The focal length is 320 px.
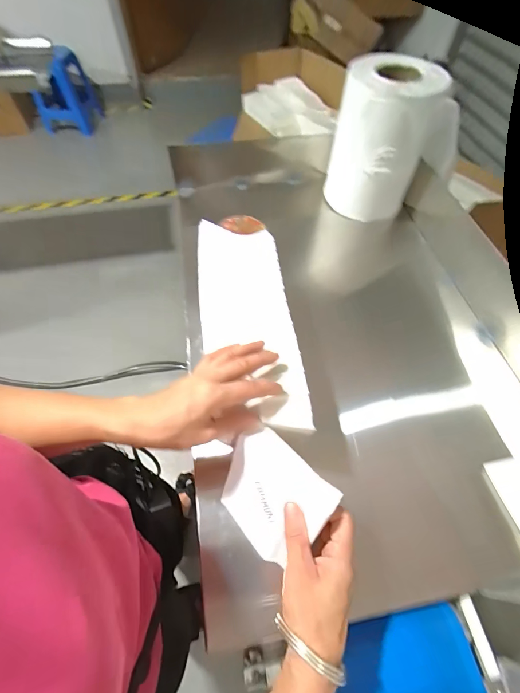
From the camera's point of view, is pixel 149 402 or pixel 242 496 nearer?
pixel 149 402

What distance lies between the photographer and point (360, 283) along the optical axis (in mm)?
822

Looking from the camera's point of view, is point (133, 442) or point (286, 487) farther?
point (286, 487)

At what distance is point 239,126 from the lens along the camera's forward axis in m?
2.054

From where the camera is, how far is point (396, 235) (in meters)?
0.727

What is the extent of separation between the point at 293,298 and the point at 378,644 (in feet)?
2.268

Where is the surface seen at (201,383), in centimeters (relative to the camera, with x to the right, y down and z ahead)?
(-5.6, 3.5, 30.4)

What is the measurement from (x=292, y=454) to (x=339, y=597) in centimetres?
12.1

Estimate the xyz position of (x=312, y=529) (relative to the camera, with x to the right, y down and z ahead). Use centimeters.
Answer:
(5.0, 17.3, 30.5)

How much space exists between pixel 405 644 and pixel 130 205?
99.92 inches

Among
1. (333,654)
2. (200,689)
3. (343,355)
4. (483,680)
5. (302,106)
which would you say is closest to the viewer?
(333,654)

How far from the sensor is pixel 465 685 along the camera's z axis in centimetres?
32.4

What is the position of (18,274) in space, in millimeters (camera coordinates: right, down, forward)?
(-1366, -409, 1815)

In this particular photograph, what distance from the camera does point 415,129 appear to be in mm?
557

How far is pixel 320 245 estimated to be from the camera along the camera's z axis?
0.782m

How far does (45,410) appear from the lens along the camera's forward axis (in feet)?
1.002

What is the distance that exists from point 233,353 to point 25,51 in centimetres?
143.8

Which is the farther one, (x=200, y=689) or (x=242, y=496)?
(x=200, y=689)

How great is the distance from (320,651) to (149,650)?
0.643 feet

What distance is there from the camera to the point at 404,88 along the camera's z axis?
0.531 metres

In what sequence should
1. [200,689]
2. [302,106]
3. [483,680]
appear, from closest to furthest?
[483,680], [200,689], [302,106]

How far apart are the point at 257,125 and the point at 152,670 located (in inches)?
94.55

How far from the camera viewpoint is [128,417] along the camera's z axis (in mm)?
296
